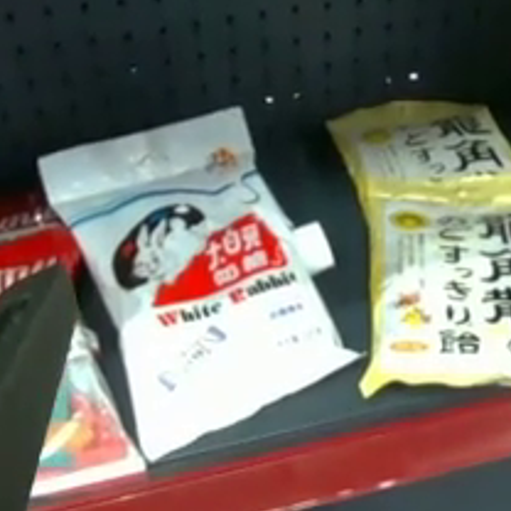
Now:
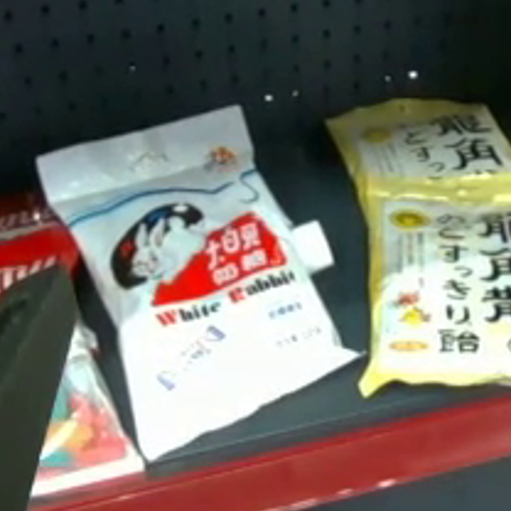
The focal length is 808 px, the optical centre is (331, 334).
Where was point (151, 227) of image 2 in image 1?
[152, 228]
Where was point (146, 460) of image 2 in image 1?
[147, 460]
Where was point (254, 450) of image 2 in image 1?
[255, 451]
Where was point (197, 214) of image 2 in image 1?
[199, 215]
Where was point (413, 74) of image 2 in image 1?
[414, 76]
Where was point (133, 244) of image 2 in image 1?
[135, 245]
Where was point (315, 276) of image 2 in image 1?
[316, 277]
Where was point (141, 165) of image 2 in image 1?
[142, 167]
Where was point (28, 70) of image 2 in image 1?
[30, 71]
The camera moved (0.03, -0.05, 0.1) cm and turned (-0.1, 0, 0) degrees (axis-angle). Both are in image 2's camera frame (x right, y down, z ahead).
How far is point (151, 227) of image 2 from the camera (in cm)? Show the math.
In image 1: (152, 228)
Lens distortion: small
With the camera's turn undone = (152, 228) rotated by (0.1, 0, 0) degrees = (152, 227)
Disparity in x = 152 − 151 = 1 px, too small to triangulate
Estimated depth ≈ 49.8 cm
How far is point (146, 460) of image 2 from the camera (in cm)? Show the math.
In image 1: (147, 460)
Lens distortion: small
With the camera's turn undone = (147, 460) rotated by (0.1, 0, 0) degrees = (147, 459)
Disparity in x = 147 − 146 = 1 px, too small to triangulate
Estimated depth ≈ 44.3 cm
